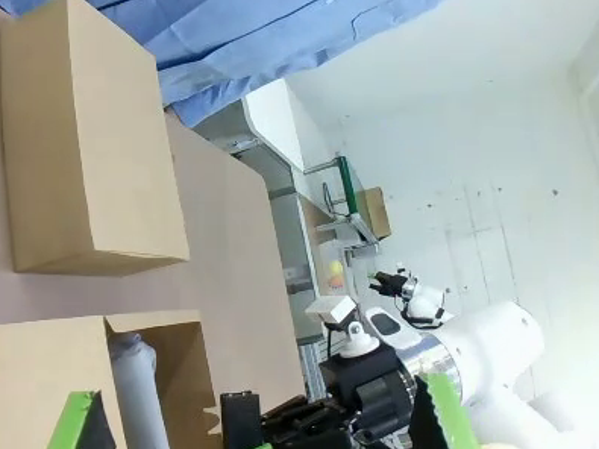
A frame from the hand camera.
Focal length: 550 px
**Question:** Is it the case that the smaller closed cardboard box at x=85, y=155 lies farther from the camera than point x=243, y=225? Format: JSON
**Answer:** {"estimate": false}

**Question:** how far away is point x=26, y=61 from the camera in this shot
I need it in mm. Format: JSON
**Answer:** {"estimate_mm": 423}

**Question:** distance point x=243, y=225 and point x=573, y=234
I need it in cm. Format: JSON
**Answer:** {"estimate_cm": 320.3}

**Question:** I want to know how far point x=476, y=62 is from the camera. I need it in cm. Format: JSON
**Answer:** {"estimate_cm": 354.6}

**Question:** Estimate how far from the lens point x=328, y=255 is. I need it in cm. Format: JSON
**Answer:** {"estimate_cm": 245.2}

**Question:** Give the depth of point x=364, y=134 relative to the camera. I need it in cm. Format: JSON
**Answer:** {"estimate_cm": 402.2}

